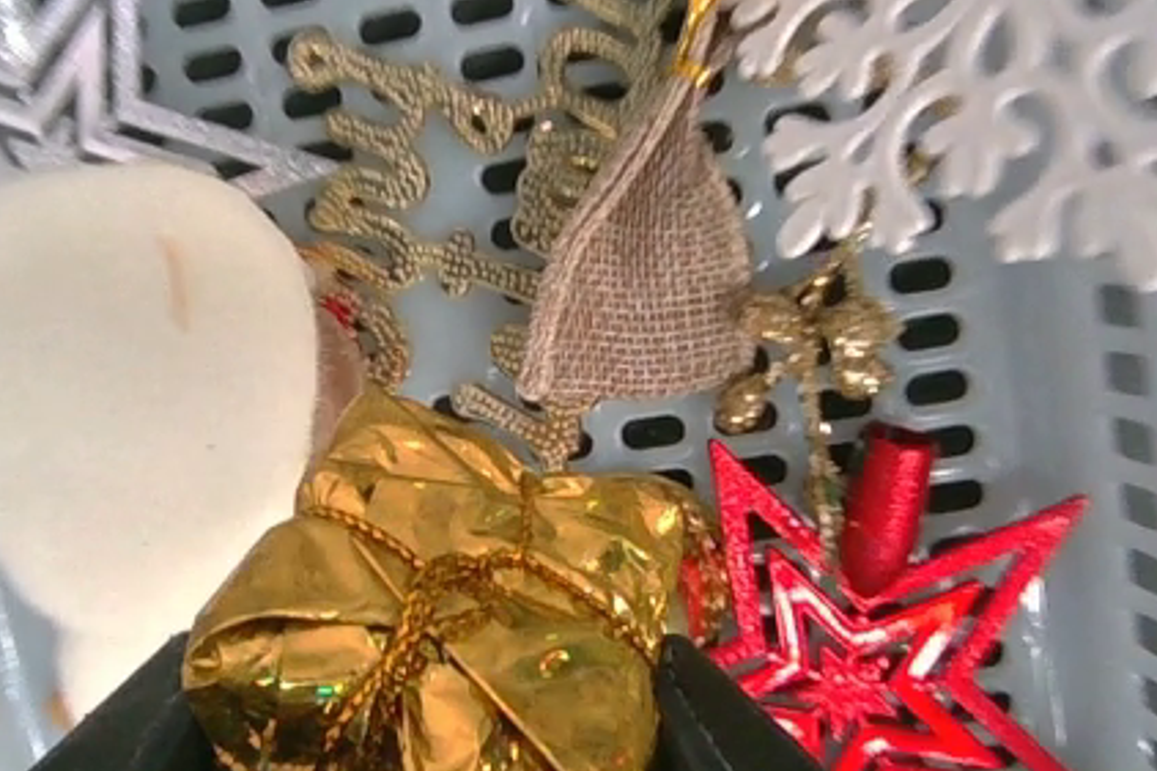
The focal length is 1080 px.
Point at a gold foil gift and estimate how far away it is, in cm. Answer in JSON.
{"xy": [415, 676], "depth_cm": 7.6}
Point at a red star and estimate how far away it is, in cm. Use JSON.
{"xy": [884, 698], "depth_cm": 17.9}
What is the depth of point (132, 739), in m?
0.070
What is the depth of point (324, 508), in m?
0.085
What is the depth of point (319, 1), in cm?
18.2
